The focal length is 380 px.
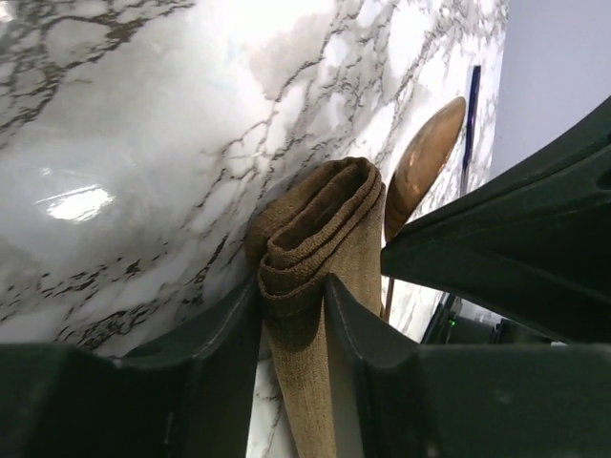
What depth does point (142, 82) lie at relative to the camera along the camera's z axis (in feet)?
0.319

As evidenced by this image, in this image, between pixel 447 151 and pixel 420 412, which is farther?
pixel 447 151

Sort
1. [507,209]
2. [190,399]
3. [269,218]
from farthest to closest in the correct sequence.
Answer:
[269,218]
[507,209]
[190,399]

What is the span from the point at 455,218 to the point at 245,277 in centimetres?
8.2

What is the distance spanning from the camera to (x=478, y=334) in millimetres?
491

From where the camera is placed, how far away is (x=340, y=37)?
172 millimetres

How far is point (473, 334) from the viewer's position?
493 millimetres

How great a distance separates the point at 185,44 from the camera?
0.347ft

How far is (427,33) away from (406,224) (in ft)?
0.616

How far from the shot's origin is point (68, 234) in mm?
89

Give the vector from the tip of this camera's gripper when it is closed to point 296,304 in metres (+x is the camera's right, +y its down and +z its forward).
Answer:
(0.002, 0.007, -0.013)

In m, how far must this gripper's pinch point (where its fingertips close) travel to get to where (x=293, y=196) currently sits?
0.034

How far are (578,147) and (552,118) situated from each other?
1.878 feet

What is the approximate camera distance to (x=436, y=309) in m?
0.484

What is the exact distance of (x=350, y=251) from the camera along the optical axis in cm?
15.7

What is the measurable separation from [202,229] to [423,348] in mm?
101

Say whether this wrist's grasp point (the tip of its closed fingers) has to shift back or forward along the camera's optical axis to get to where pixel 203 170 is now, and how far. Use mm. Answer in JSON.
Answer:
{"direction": "back", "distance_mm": 29}

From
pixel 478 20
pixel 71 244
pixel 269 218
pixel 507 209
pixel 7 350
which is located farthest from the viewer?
pixel 478 20

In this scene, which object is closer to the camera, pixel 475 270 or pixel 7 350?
pixel 7 350

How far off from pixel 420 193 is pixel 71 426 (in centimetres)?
11.3

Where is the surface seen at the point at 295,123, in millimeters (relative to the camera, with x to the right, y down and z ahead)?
(-5, -46, 156)

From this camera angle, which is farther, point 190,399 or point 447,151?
point 447,151

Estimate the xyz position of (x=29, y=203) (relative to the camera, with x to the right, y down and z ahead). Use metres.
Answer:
(-0.061, -0.007, 0.081)

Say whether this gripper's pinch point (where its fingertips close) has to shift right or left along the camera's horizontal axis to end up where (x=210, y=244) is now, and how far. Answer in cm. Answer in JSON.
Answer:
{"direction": "left", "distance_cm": 2.7}

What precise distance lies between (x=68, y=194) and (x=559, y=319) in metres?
0.155

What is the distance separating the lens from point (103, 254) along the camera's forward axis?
98 millimetres

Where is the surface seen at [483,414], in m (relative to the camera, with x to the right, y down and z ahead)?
(0.014, 0.015, 0.030)
